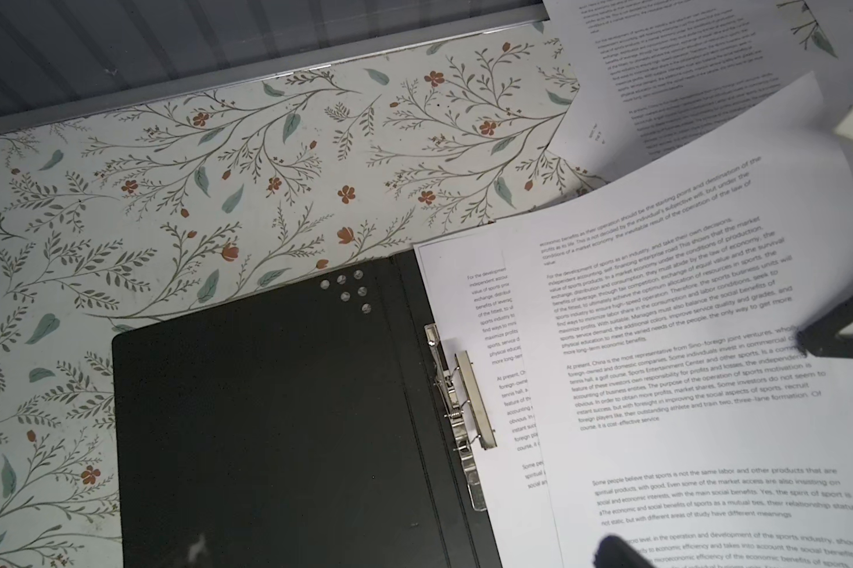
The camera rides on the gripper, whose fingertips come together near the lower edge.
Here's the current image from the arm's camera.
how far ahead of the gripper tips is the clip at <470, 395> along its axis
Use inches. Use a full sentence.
Measured along the approach axis, the fingertips are short of the clip at <470, 395> by 6.9 inches.

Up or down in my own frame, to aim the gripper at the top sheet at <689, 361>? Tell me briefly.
It's down in the gripper's frame.

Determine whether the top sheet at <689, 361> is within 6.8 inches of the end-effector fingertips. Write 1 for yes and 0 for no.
0

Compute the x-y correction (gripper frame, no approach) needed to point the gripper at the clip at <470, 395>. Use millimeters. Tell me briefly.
Move the gripper 54 millimeters right and 77 millimeters down.

